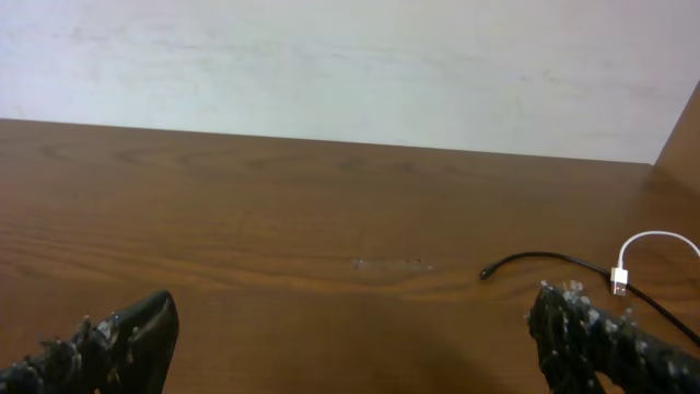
<question>how far in front of the tool tip is the small plug, along the approach
(A) 216 mm (B) 52 mm (C) 438 mm (D) 106 mm</question>
<answer>(A) 216 mm</answer>
<question>In which direction and by how much should the end effector translate sideways to align with the small plug?
(A) left by 269 mm (B) right by 269 mm</question>
<answer>(B) right by 269 mm</answer>
